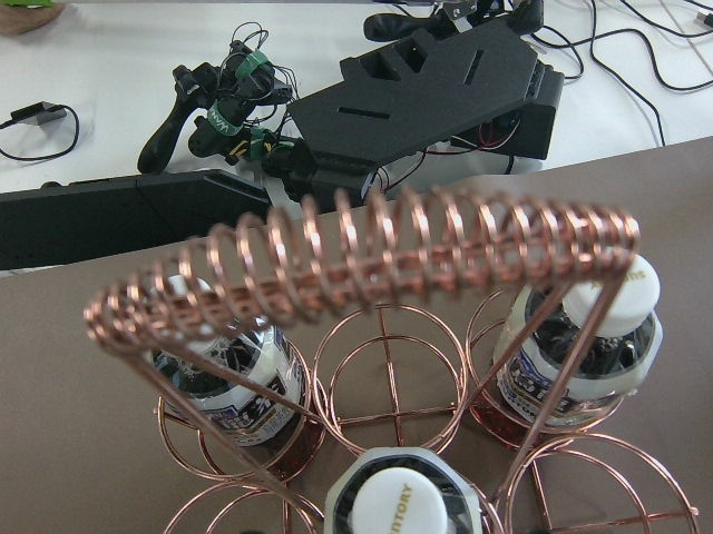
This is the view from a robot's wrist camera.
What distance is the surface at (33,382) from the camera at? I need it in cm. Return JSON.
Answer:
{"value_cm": 43.1}
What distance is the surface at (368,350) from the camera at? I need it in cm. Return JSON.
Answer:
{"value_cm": 41.4}
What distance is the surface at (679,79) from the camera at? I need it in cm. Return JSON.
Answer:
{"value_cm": 64.2}
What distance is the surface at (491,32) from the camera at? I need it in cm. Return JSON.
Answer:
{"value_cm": 53.7}
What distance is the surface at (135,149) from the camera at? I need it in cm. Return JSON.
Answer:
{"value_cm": 68.3}
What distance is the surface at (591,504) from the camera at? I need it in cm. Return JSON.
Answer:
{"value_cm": 34.6}
